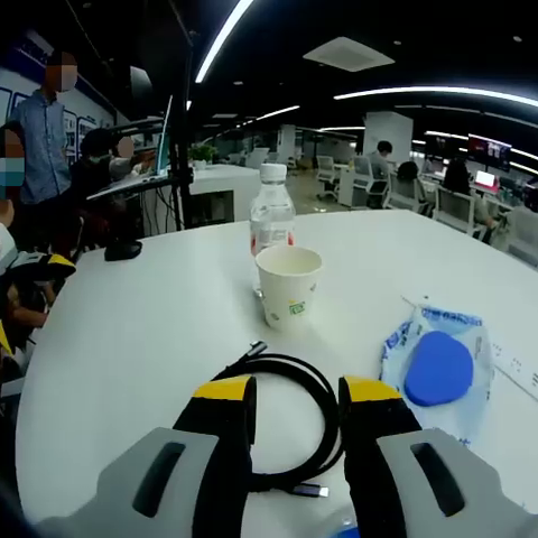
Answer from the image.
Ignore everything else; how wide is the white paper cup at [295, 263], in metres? about 0.059 metres
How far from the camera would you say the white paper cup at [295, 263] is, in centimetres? about 28.2 centimetres
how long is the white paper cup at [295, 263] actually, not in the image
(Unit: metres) about 0.098 metres
